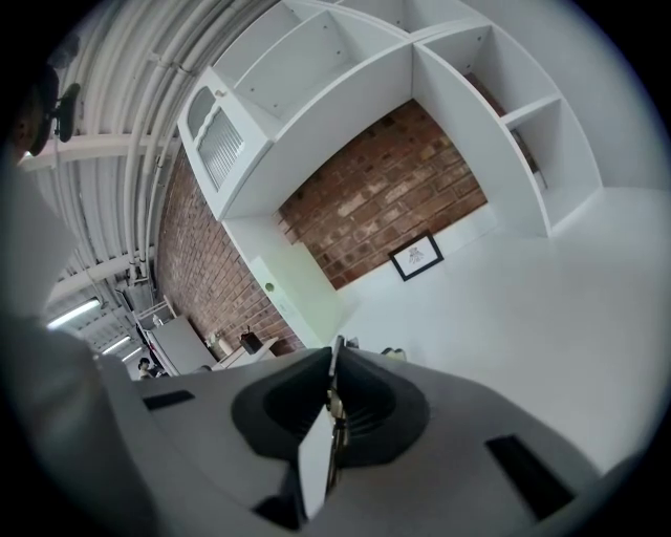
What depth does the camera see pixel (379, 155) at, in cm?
49.5 cm
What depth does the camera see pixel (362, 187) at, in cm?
55.4 cm
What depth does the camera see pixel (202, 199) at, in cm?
85.8 cm
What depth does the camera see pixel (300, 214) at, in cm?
66.8 cm
